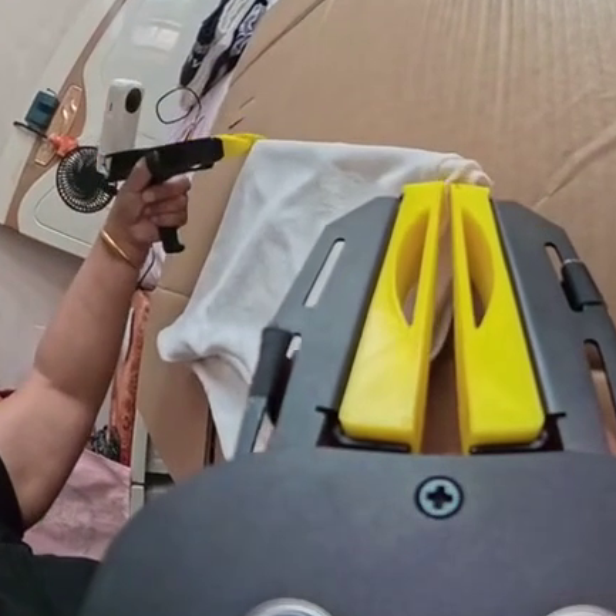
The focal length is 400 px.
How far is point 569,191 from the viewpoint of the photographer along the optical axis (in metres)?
0.20

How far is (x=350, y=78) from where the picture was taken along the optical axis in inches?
18.79

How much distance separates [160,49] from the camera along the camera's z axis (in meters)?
1.92

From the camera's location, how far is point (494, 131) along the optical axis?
25.3 centimetres

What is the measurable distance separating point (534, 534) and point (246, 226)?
1.785 ft

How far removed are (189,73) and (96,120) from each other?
1.999 feet

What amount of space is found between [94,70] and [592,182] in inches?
93.79

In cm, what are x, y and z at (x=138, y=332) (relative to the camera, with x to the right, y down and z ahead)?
(-67.8, 12.1, 160.7)

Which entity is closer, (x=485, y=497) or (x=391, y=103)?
(x=485, y=497)

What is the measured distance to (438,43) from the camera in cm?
32.9

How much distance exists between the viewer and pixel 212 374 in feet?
1.87

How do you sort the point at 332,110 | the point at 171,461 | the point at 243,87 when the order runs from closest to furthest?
the point at 332,110 → the point at 171,461 → the point at 243,87

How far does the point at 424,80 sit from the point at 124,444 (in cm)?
180.2

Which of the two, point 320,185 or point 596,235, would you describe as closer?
point 596,235

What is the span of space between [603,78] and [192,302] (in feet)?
2.18

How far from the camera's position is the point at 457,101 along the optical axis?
29.3cm

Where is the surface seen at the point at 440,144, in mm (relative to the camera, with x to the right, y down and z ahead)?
(108, -136, 303)

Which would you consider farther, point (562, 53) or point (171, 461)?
point (171, 461)

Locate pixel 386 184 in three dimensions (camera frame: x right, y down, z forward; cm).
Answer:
(6.3, -10.3, 32.0)

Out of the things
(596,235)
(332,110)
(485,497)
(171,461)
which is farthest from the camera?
(171,461)

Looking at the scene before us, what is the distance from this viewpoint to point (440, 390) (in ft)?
0.85

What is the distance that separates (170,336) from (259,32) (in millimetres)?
1078

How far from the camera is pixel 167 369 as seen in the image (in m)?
0.91
